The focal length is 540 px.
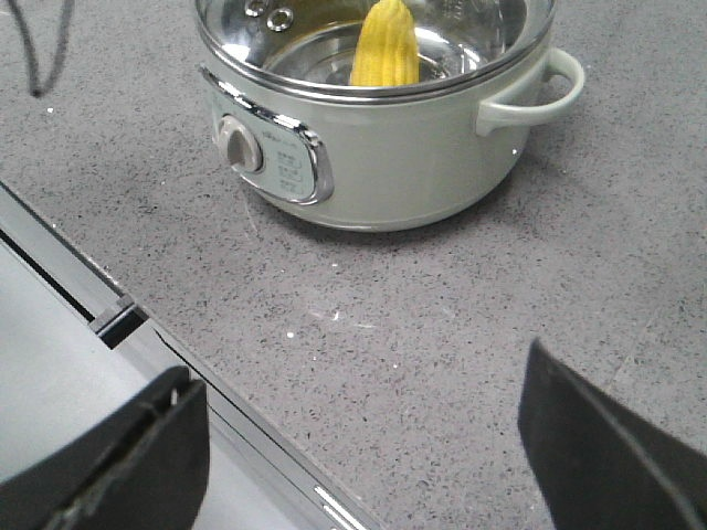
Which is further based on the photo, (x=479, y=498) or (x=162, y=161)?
(x=162, y=161)

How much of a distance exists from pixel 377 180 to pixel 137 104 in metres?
0.292

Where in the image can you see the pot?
(420, 145)

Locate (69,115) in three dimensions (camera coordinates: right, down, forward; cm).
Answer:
(-26.0, -12.6, 50.7)

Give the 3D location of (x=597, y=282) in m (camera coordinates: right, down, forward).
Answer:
(0.172, 0.021, 0.381)

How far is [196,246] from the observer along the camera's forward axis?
413mm

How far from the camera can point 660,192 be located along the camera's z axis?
16.81 inches

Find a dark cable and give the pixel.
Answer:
[33,62]

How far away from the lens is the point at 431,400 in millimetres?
336

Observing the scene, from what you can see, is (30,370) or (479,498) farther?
(30,370)

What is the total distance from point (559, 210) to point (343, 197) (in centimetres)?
17.8

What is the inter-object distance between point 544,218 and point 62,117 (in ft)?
1.422

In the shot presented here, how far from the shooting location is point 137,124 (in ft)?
1.629

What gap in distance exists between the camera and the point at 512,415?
1.080 feet

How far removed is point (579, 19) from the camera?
0.568 m

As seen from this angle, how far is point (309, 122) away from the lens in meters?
0.311

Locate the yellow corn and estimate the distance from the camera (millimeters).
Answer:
(386, 45), 397 millimeters

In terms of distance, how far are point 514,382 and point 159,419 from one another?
0.944 feet

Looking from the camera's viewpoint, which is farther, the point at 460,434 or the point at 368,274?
the point at 368,274

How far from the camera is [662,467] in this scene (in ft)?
0.237
